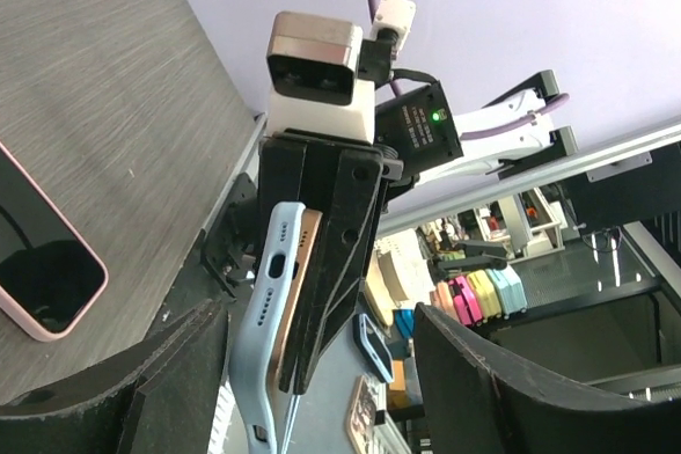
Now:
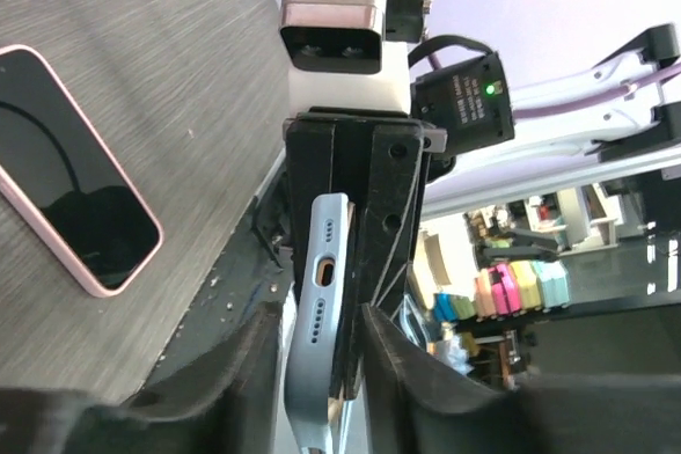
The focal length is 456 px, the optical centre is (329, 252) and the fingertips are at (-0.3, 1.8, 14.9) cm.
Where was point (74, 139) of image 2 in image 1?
[14, 194]
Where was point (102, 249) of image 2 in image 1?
[50, 300]
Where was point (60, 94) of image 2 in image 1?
out of view
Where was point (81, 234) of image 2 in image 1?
[22, 280]
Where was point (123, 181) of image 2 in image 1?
[69, 231]
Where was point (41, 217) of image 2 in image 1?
out of view
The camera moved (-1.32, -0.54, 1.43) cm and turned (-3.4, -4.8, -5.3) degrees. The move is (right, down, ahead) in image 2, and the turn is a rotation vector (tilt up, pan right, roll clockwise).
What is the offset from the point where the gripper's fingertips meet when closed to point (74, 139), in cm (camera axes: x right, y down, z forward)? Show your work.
Same point in image 1: (14, 194)
Lens distortion: small
Without the rotation = (14, 194) rotated by (3.4, 4.8, 5.3) degrees = (72, 144)
Parallax in y = 144 - 139 = 5 px, too small to triangulate
Estimated depth ~ 28.6 cm
Right of the camera ~ -16.1 cm
Down from the camera ~ -7.2 cm
From the fingertips = (right, down, depth) - fingertips = (-16.1, -7.2, 28.6) - (-0.3, 1.8, 14.9) = (-15.8, -9.0, 13.7) cm
Is that point where the fingertips would close? no
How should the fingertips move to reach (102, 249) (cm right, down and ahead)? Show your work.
Same point in image 1: (50, 300)
Lens distortion: small
Without the rotation = (50, 300) rotated by (3.4, 4.8, 5.3) degrees = (99, 248)
Parallax in x = 99 - 102 = -3 px, too small to triangulate
Estimated depth ~ 29.1 cm
Right of the camera = (x - centre x) * depth / focal length = (102 - 329) * 29.1 / 456 = -14.5 cm
Down from the camera = (y - centre y) * depth / focal length = (249 - 252) * 29.1 / 456 = -0.2 cm
From the fingertips = (right, down, depth) - fingertips = (-14.5, -0.2, 29.1) - (-0.3, 1.8, 14.9) = (-14.2, -2.0, 14.2) cm
Is that point where the fingertips would close? no
